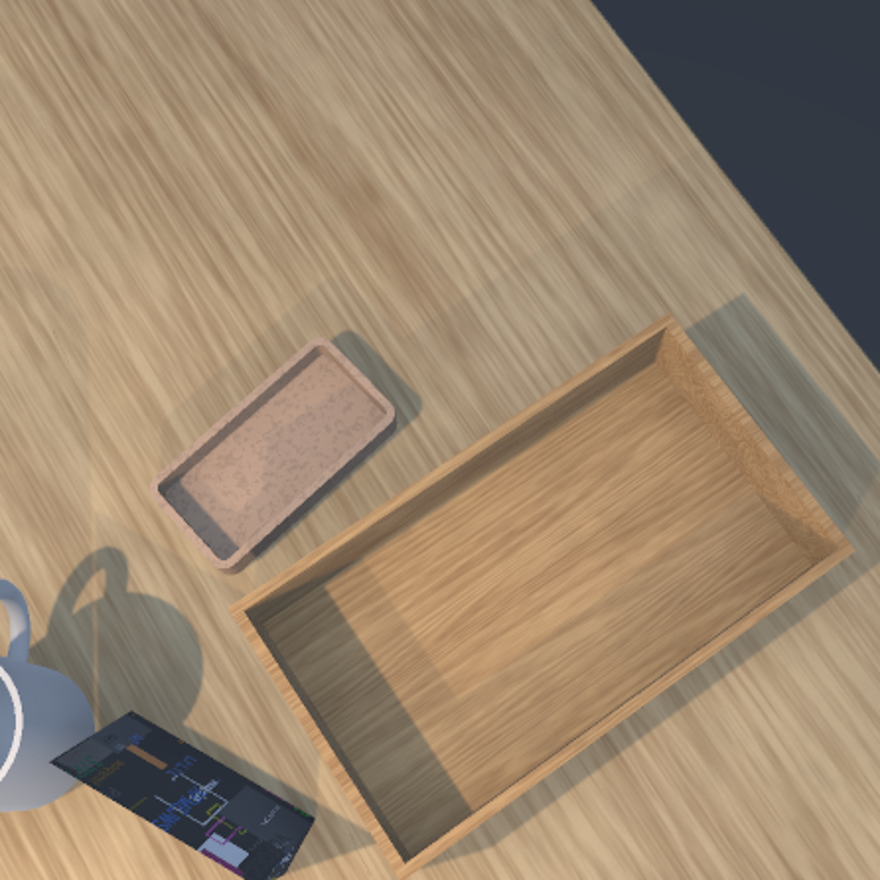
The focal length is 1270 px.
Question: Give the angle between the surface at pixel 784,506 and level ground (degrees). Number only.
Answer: 90

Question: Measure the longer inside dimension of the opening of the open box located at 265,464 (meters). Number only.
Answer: 0.117

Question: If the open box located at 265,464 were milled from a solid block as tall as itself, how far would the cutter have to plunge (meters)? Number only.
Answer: 0.017

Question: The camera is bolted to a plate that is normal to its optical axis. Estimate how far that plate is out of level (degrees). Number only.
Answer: 15

